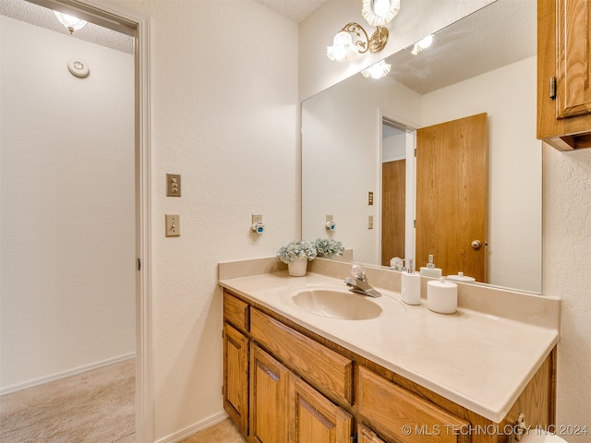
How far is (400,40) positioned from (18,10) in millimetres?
2291

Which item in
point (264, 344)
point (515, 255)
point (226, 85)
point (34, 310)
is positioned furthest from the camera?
point (34, 310)

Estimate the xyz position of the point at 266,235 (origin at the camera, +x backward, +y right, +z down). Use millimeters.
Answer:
(-1704, -184, 90)

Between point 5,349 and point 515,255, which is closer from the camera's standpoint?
point 515,255

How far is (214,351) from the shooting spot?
1509mm

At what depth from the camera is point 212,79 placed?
1.50 metres

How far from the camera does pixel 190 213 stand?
1.42 metres

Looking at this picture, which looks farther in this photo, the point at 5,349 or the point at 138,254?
the point at 5,349

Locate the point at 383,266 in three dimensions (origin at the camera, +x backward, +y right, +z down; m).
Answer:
(-1.39, 0.45, 0.23)

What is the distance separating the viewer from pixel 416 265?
1.25 m

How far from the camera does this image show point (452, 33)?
1107mm

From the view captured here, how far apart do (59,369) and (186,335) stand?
1289mm

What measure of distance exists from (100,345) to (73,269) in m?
0.63

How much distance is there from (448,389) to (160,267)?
4.13 feet

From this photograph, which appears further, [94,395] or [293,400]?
[94,395]

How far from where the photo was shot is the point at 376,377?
71 cm

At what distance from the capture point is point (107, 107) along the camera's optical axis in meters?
2.09

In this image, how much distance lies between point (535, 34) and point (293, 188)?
4.28 feet

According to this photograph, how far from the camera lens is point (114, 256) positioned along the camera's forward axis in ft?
7.00

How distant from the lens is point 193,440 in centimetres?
139

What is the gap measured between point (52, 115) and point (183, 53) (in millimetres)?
1222

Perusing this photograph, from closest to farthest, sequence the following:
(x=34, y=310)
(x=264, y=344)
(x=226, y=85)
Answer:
1. (x=264, y=344)
2. (x=226, y=85)
3. (x=34, y=310)

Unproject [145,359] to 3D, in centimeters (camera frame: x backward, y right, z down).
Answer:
(-129, -72, 66)
